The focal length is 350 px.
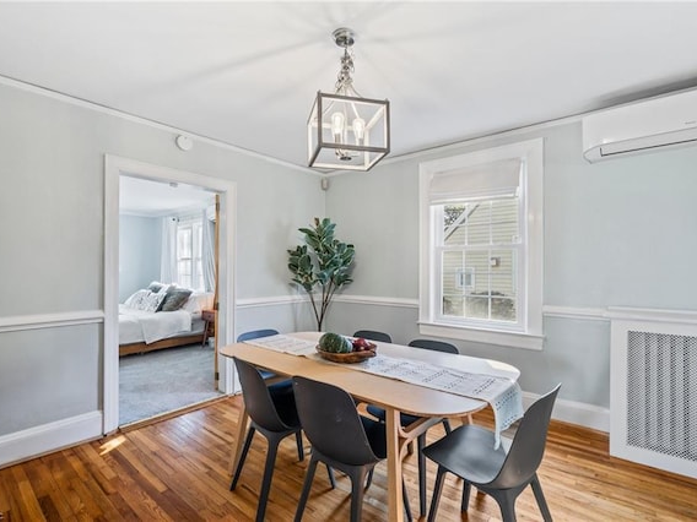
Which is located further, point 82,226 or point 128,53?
point 82,226

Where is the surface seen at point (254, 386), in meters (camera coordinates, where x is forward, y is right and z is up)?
(1.80, -0.48, -0.65)

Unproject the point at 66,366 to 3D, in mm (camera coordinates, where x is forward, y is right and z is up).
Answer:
(2584, -2058, -778)

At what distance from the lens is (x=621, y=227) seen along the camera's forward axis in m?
2.60

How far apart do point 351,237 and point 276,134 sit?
1540 millimetres

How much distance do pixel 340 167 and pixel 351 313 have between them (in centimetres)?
269

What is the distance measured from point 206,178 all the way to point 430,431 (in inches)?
120

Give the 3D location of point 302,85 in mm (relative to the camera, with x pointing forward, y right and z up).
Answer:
(2388, -313, 1202)

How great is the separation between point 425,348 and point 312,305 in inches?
89.0

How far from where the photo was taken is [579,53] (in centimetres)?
199

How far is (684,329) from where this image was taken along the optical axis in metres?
2.17

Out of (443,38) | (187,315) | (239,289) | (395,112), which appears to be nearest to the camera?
(443,38)

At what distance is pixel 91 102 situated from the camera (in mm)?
2665

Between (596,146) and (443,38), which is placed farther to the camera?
(596,146)

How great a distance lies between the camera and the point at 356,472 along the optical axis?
1.49 m

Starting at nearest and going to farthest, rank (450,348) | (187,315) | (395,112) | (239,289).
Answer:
(450,348) < (395,112) < (239,289) < (187,315)

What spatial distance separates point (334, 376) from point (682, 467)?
91.6 inches

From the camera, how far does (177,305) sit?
5.72 metres

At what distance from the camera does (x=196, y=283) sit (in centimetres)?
689

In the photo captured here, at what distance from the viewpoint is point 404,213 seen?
12.6 ft

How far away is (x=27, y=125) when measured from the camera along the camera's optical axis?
243 centimetres

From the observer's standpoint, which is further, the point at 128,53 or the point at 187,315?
the point at 187,315

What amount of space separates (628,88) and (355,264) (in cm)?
293
